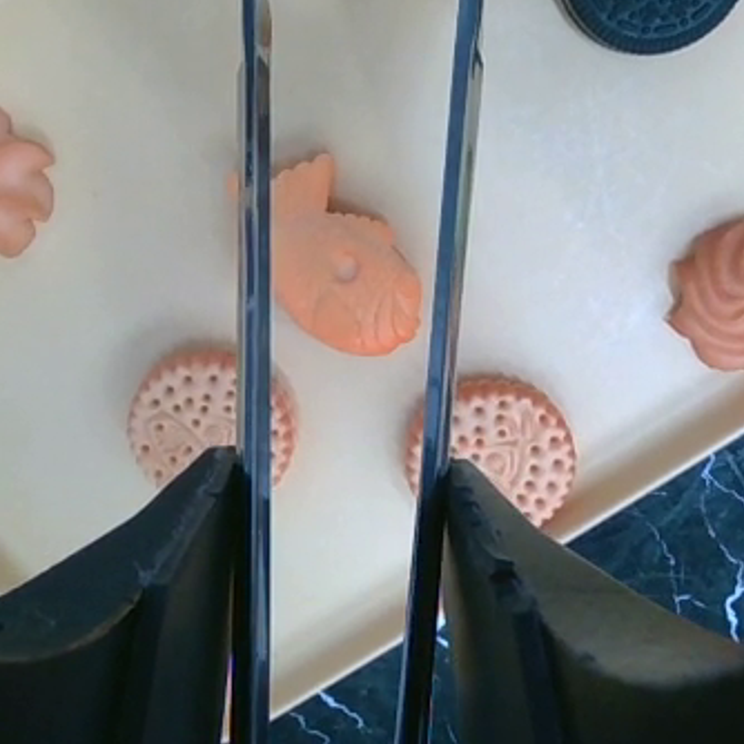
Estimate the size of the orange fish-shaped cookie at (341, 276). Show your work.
Physical size ~ 5.5 cm
Edges: (283, 172), (384, 353)
Size in pixels = sqrt((384 - 283)**2 + (353 - 172)**2) = 207 px
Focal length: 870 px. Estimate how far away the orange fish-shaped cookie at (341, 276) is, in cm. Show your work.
Distance = focal length * physical size / size in pixels = 870 * 5.5 / 207 = 23.1 cm
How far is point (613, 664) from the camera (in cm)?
6.4
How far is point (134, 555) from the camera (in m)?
0.096
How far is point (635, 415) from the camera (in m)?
0.252
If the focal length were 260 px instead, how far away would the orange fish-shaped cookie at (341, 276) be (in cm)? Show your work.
Distance = focal length * physical size / size in pixels = 260 * 5.5 / 207 = 6.9 cm
